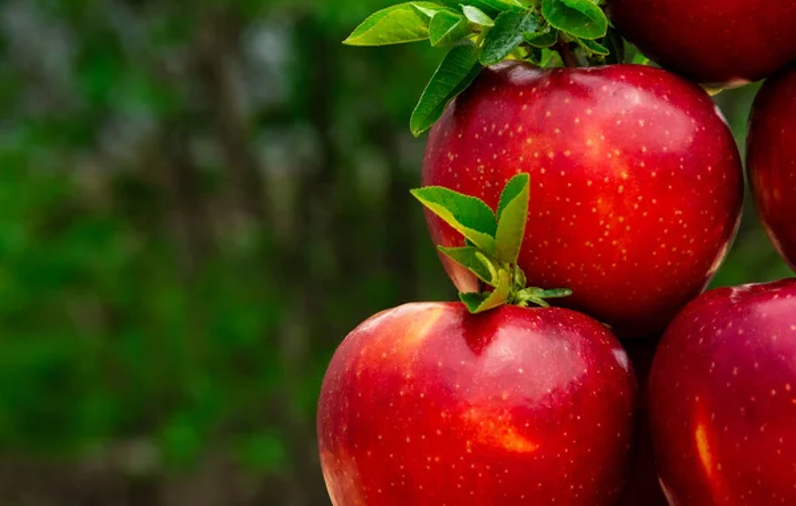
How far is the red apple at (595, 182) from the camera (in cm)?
63.1
